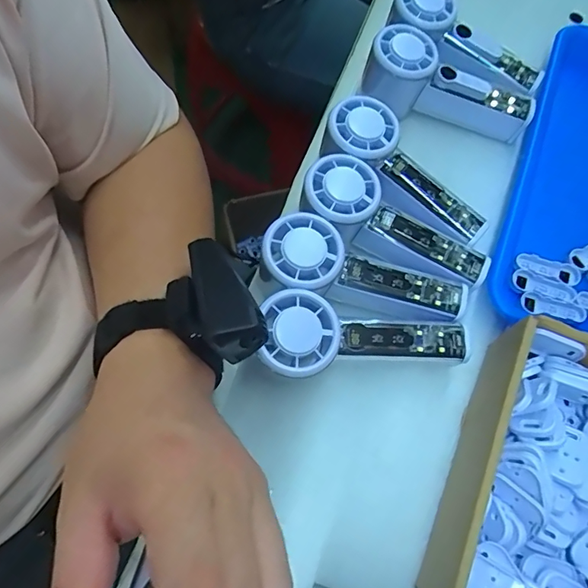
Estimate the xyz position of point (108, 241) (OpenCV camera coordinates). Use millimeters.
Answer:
(-122, -34, 314)

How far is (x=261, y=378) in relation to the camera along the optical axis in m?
0.35

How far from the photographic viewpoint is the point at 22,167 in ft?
0.80

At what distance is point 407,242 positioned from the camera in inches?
13.92

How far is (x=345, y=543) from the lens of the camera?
1.041 ft

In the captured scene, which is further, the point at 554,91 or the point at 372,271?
the point at 554,91

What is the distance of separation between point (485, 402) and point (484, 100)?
0.26 m

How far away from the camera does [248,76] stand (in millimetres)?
800

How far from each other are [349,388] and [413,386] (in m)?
0.05

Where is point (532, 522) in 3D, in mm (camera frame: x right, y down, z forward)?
(140, 134, 274)

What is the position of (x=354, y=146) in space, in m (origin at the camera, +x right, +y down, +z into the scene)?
(0.046, -0.112, 0.359)

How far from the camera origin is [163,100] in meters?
0.34

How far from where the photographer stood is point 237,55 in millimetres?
775

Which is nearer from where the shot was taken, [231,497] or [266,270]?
[231,497]

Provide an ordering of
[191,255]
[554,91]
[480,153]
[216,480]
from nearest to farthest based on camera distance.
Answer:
1. [216,480]
2. [191,255]
3. [480,153]
4. [554,91]

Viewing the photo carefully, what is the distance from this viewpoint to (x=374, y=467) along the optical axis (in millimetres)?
336

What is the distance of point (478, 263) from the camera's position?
0.36 metres

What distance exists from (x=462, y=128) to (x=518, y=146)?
5.3cm

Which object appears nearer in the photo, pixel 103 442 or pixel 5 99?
pixel 103 442

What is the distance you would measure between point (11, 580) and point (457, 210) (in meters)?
0.43

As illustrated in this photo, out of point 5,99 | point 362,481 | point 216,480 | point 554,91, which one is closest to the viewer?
point 216,480

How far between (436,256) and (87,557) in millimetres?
287
